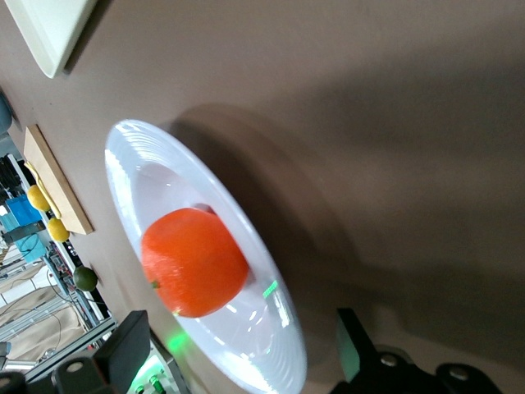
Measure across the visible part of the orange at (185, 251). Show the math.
True size: about 6.4 cm
Endpoints: (163, 217), (222, 306)
Apparent size = sqrt((222 - 163)^2 + (306 - 217)^2) = 107 px
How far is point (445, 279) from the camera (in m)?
0.123
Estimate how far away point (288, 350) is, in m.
0.178
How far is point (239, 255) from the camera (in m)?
0.183
